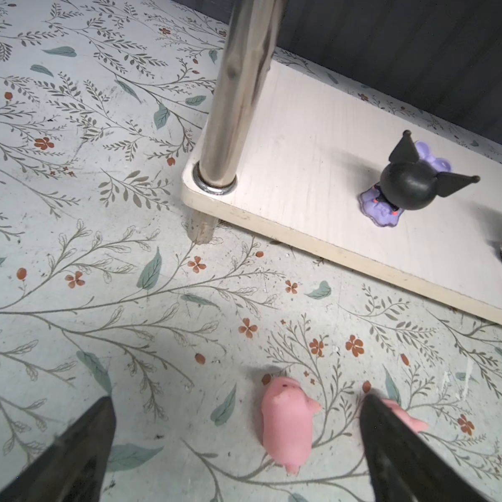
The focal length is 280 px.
Do we move right or left to line up with the desk pig?

Right

Along the line the hand is pointing, how far ahead of the fingertips does the desk pig lie? Roughly is fine.

Roughly 4 cm

Find the gripper-frame vertical offset from the pointing axis to the desk pig. Roughly is fine.

Down 7 cm

